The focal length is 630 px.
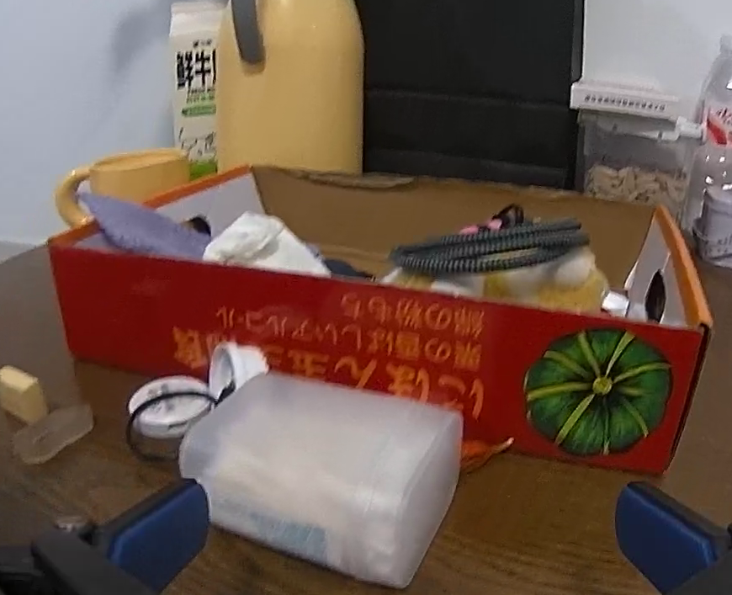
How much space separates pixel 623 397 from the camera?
0.231 m

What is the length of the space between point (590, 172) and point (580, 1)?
0.171 meters

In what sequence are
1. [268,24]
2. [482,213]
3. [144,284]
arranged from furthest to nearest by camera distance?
1. [268,24]
2. [482,213]
3. [144,284]

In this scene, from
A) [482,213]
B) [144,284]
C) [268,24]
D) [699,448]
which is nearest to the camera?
[699,448]

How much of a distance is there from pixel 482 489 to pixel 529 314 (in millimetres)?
72

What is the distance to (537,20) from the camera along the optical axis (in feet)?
1.763

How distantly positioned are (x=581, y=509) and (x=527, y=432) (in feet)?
0.136

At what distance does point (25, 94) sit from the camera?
997 mm

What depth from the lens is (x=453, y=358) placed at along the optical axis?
0.251 m

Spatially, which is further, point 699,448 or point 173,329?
point 173,329

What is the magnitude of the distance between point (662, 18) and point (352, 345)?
0.563m

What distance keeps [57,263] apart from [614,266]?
37.1 centimetres

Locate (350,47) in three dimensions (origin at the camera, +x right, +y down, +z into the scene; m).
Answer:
(-0.017, -0.226, 0.534)

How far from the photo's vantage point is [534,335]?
235 mm

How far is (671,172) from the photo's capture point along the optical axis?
52.3cm

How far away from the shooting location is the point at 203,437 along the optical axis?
208mm

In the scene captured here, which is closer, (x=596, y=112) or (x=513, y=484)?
(x=513, y=484)

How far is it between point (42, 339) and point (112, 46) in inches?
27.55

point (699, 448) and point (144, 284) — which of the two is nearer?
point (699, 448)

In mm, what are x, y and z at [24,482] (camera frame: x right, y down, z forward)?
(-150, 77, 235)

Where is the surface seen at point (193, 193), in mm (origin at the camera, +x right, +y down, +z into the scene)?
(-125, -75, 436)

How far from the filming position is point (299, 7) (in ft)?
1.639

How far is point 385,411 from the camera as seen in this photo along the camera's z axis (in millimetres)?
215
